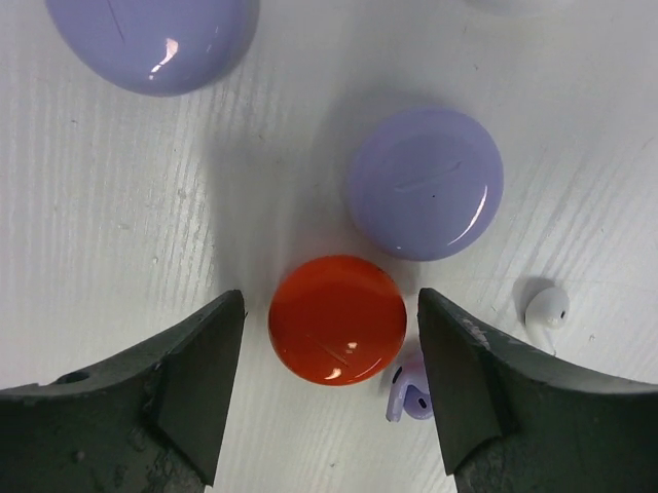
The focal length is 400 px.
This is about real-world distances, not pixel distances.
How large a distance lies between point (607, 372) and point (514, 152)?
11.4 centimetres

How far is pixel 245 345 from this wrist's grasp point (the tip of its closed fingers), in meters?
0.040

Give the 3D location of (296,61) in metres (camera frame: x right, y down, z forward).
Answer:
(-0.012, -0.056, 0.121)

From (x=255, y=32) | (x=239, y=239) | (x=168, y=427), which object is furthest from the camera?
(x=239, y=239)

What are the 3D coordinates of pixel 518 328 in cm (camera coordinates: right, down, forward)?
(7.5, 3.4, 16.3)

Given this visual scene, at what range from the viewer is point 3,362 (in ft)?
0.503

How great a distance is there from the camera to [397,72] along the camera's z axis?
4.88 inches

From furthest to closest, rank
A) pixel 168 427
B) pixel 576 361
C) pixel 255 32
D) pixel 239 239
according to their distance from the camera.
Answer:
pixel 576 361
pixel 239 239
pixel 255 32
pixel 168 427

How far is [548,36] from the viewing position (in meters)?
0.123

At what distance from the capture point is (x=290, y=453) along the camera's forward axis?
0.595ft

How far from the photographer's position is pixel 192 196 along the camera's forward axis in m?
0.134

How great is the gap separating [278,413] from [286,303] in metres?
0.068

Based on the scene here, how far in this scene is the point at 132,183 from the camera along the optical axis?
13.1 cm

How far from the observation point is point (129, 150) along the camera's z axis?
0.417 ft

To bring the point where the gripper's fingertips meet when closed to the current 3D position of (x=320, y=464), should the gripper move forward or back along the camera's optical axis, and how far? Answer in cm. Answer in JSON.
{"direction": "forward", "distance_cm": 3.6}

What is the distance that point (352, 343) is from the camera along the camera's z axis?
131mm

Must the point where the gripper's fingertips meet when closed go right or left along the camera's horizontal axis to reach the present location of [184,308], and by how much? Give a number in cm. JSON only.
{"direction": "left", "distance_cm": 5.4}

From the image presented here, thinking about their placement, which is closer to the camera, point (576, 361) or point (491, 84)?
point (491, 84)

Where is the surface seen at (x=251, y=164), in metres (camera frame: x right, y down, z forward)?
(-0.028, -0.027, 0.132)

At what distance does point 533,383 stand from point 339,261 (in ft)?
0.257

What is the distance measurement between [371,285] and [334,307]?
0.046ft

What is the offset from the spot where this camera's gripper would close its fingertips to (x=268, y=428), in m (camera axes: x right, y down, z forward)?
(-0.027, 0.061, 0.026)

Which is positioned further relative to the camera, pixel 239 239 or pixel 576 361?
pixel 576 361

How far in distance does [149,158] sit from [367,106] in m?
0.072

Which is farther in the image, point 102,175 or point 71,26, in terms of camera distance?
point 102,175

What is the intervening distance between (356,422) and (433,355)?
2.75 inches

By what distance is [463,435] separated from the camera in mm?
99
